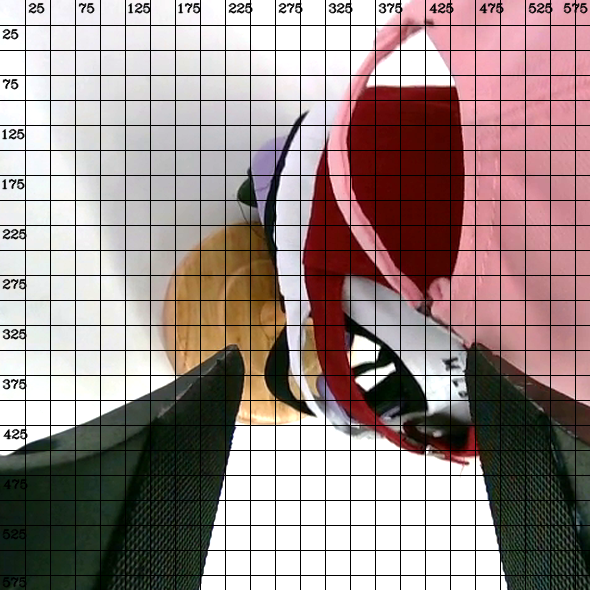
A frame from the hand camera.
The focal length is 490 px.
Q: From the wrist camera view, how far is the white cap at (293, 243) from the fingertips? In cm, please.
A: 7.5cm
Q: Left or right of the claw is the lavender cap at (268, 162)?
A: left
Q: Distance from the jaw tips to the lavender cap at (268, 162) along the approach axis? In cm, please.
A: 12.4cm
